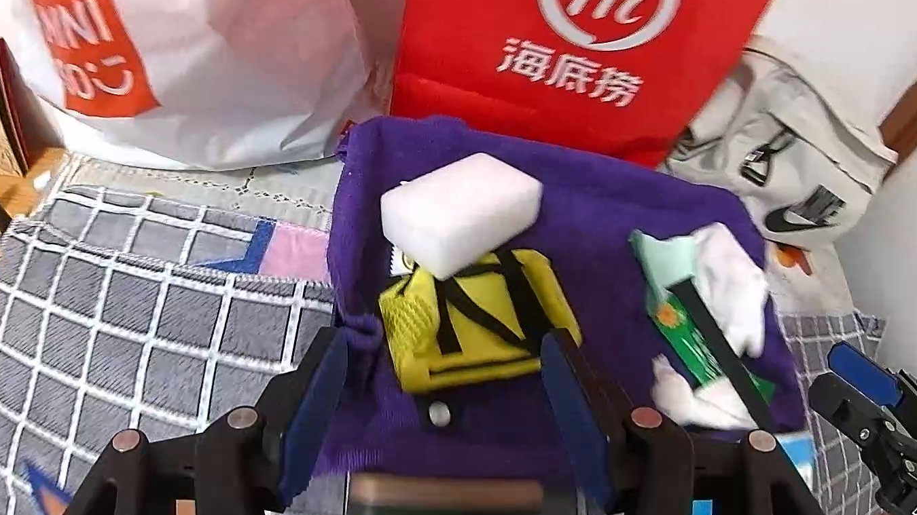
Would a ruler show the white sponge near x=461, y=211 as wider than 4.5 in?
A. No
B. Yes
A
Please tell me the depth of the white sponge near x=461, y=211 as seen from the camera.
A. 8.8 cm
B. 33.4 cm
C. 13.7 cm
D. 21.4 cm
D
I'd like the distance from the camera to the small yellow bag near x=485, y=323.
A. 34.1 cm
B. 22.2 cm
B
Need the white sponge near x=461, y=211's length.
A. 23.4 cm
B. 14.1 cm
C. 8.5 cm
C
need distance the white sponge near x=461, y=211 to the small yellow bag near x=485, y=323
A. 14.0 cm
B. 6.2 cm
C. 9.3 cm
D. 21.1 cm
B
